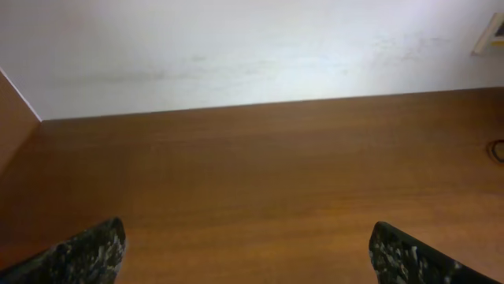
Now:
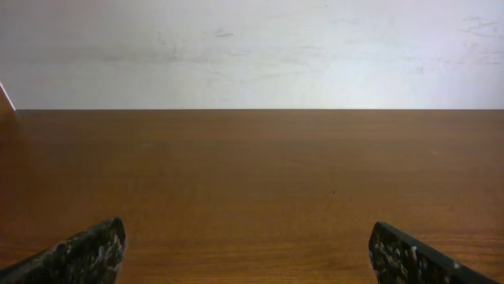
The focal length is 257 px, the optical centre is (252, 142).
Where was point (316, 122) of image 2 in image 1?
[271, 117]
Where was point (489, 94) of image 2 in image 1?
[395, 84]
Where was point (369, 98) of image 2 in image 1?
[311, 92]
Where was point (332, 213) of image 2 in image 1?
[274, 188]
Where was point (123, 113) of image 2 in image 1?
[128, 118]
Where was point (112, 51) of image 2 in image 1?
[113, 75]
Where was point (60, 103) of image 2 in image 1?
[76, 114]
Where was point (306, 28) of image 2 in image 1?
[260, 50]
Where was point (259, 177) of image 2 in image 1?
[233, 167]
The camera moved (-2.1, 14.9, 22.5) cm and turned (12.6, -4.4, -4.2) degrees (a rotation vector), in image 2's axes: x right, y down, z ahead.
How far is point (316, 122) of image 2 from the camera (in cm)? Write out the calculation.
Match in image 1: (271, 117)
Lens distortion: small
With the camera's turn undone = (271, 117) rotated by (-12.6, 4.4, 4.2) degrees = (291, 176)
Parallax in y = 176 - 122 = 54 px
Pixels from centre = 176 - 142 = 34 px
Depth = (focal length · move down - pixels from centre · move ahead) / parallax = (257 · 14.9 - 34 · 22.5) / 54 = (3829.3 - 765) / 54 = 3064.3 / 54 = 56.7 cm
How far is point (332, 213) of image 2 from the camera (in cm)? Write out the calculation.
Match in image 1: (274, 188)
Lens distortion: small
With the camera's turn undone = (274, 188) rotated by (-12.6, 4.4, 4.2) degrees = (290, 253)
Parallax in x = 290 - 332 = -42 px
Pixels from centre = 290 - 252 = 38 px
Depth = (focal length · move right - pixels from centre · move ahead) / parallax = (257 · (-2.1) - 38 · 22.5) / (-42) = (-539.7 - 855) / (-42) = -1394.7 / (-42) = 33.2 cm
